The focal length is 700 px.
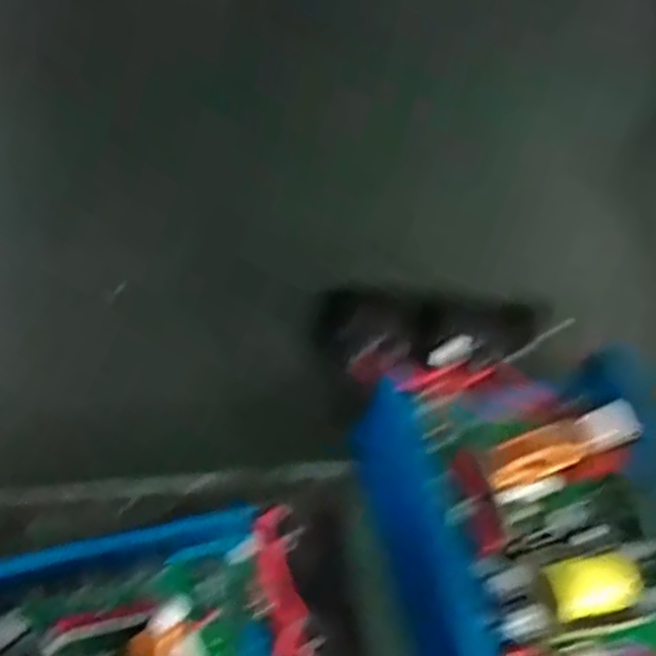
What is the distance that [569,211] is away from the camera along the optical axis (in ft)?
1.851

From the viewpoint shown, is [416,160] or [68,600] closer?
[68,600]

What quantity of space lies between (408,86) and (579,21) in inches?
5.02

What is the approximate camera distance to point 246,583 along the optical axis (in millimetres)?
354

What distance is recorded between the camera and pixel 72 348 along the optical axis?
49.3 centimetres

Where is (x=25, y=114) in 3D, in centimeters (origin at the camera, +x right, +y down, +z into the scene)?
(-53.7, -36.9, 125.9)

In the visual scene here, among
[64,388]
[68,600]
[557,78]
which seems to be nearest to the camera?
[68,600]

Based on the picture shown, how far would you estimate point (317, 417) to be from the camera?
504 mm

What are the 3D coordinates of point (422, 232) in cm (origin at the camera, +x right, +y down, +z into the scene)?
(6.6, -6.6, 54.1)

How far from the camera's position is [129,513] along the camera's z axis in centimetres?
39.8

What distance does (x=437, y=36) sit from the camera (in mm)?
506

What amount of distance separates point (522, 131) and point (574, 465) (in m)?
0.258

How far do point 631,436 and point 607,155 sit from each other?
24.6 cm

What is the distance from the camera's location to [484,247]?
0.555 metres

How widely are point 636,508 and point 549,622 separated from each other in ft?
0.285

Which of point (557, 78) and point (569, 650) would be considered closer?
point (569, 650)

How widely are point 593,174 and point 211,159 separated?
0.918 feet

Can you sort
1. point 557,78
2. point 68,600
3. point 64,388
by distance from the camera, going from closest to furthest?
point 68,600 < point 64,388 < point 557,78

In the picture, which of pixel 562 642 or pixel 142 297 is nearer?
pixel 562 642

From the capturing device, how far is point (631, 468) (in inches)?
15.98

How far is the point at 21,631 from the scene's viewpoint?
30.0 centimetres

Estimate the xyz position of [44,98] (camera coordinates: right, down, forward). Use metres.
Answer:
(-0.508, -0.401, 1.279)

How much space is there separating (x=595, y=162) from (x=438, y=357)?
22.2 centimetres
